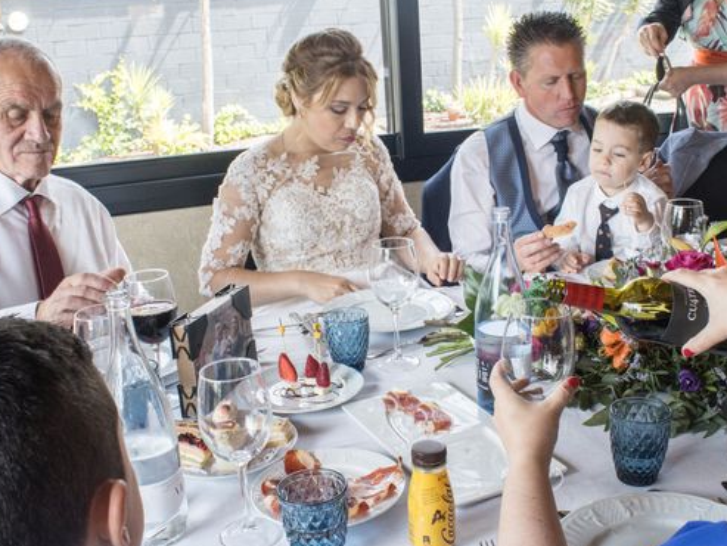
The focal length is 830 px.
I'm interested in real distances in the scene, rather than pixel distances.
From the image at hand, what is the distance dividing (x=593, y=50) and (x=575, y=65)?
150cm

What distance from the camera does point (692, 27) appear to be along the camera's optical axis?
329 centimetres

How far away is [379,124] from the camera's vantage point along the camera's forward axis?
386 cm

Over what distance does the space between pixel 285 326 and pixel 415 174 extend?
2.11 metres

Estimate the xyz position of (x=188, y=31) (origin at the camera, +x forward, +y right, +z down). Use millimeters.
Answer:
(3452, -718, -988)

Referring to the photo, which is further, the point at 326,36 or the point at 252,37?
the point at 252,37

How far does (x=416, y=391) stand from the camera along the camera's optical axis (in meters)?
1.51

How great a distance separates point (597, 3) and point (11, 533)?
391 cm

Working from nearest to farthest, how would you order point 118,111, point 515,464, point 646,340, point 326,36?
point 515,464
point 646,340
point 326,36
point 118,111

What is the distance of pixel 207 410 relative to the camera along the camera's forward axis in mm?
1109

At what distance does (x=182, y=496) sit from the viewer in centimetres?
116

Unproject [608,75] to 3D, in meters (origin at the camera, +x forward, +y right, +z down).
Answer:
(4.12, 1.23, -0.99)

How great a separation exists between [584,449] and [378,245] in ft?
2.15

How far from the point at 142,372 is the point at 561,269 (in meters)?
1.31

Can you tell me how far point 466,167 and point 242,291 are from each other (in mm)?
1368

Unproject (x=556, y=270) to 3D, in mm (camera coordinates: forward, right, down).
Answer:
(2243, 525, -6)

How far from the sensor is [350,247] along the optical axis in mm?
2726

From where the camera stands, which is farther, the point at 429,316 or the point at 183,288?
the point at 183,288

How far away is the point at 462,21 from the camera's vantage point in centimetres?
382

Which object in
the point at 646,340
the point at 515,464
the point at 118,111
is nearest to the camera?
the point at 515,464

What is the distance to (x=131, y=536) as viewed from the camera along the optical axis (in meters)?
0.90

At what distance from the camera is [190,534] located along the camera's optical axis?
1145mm

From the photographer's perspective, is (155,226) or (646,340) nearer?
(646,340)
